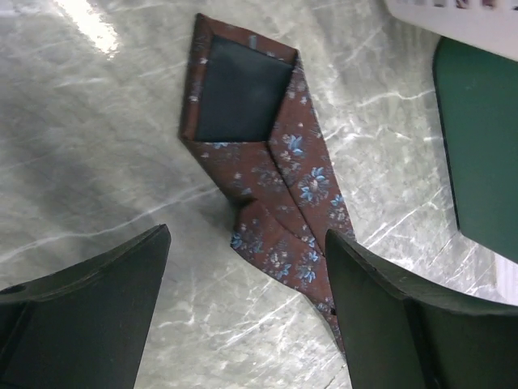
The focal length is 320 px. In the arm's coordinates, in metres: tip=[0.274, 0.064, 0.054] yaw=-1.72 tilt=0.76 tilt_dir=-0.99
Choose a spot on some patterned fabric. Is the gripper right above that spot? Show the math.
Patterned fabric: pixel (281, 182)
Spot straight below the gripper: (203, 201)
Gap right in the image: about 0.051 m
Gap up in the image: about 0.004 m
Image right, in the arm's axes = (cos(yaw), sin(yaw)) = (cos(-1.72), sin(-1.72)) = (-0.149, -0.989)
Image up, in the arm's axes = (-sin(yaw), cos(yaw)) = (0.989, -0.149)
Move = gap right * image right + gap up * image up = 0.051 * (-0.149, -0.989) + 0.004 * (0.989, -0.149) = (-0.004, -0.051) m
New position = tip + move = (0.274, 0.064) + (-0.004, -0.051) = (0.270, 0.013) m
Distance to move = sqrt((-0.004)^2 + (-0.051)^2) = 0.051 m
Lined up (within 0.02 m)? 0.051 >= 0.02, so no
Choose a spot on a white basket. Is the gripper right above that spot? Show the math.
White basket: pixel (484, 24)
Spot straight below the gripper: (203, 201)
Gap right in the image: about 0.111 m
Gap up in the image: about 0.091 m
Image right, in the arm's axes = (cos(yaw), sin(yaw)) = (cos(-1.72), sin(-1.72)) = (-0.149, -0.989)
Image up, in the arm's axes = (-sin(yaw), cos(yaw)) = (0.989, -0.149)
Move = gap right * image right + gap up * image up = 0.111 * (-0.149, -0.989) + 0.091 * (0.989, -0.149) = (0.073, -0.123) m
New position = tip + move = (0.274, 0.064) + (0.073, -0.123) = (0.347, -0.059) m
Distance to move = sqrt(0.073^2 + (-0.123)^2) = 0.143 m
Lined up (within 0.02 m)? 0.143 >= 0.02, so no
